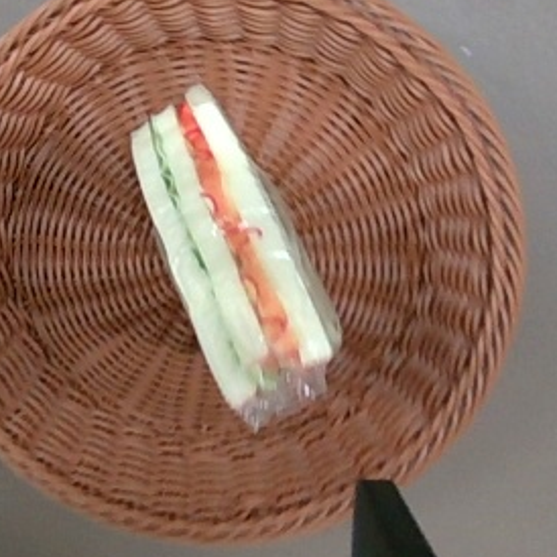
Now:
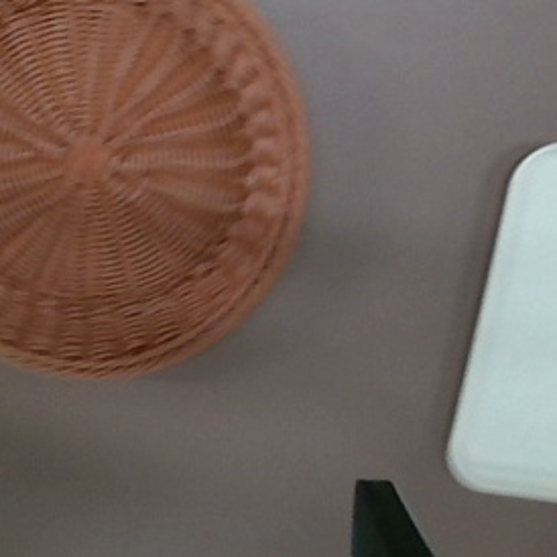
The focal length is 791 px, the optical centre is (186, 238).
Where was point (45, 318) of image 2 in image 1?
[131, 452]
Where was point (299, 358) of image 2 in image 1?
[443, 519]
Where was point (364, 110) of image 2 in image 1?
out of view
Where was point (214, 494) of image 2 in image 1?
out of view
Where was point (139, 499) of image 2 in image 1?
out of view
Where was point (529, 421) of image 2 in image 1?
out of view
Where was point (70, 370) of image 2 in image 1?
[164, 533]
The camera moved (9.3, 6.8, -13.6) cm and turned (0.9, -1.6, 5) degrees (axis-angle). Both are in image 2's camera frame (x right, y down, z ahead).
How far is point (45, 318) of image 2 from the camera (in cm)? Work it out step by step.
In image 1: (131, 452)
Lens distortion: small
Without the rotation = (131, 452) rotated by (-0.9, 1.6, -5) degrees = (172, 468)
Shift in y = 468 − 318 = 150 px
Pixels from centre = 468 − 238 = 230 px
Depth = (focal length × move down − pixels from centre × move ahead) / shift = (791 × 6.8 − 230 × (-13.6)) / 150 = (5378.8 − (-3128)) / 150 = 8506.8 / 150 = 56.7 cm
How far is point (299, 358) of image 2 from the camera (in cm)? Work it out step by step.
In image 1: (443, 519)
Lens distortion: small
Without the rotation = (443, 519) rotated by (-0.9, 1.6, -5) degrees = (494, 511)
Shift in x = 494 − 299 = 195 px
Pixels from centre = 494 − 186 = 308 px
Depth = (focal length × move right − pixels from centre × move ahead) / shift = (791 × 9.3 − 308 × (-13.6)) / 195 = (7356.3 − (-4188.8)) / 195 = 11545.1 / 195 = 59.2 cm
